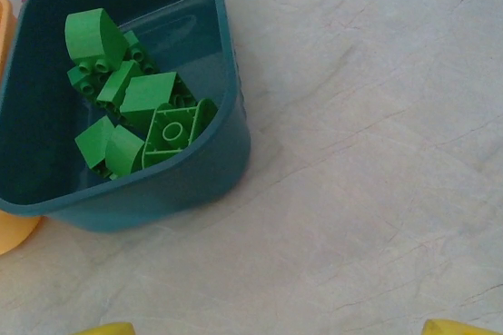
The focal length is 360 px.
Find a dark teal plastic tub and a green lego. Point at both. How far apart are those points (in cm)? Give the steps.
Dark teal plastic tub: at (38, 174), depth: about 24.1 cm
Green lego: at (97, 45), depth: about 25.4 cm
Offset across the image: about 10.0 cm
Depth offset = 25.4 - 24.1 = 1.3 cm
Straight-line distance = sqrt(offset across the image^2 + depth offset^2) = sqrt(10.0^2 + 1.3^2) = 10.1 cm
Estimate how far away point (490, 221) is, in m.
0.19
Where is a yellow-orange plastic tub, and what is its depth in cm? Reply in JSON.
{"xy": [6, 231], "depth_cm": 24.6}
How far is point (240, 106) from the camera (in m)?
0.20
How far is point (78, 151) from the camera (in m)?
0.28
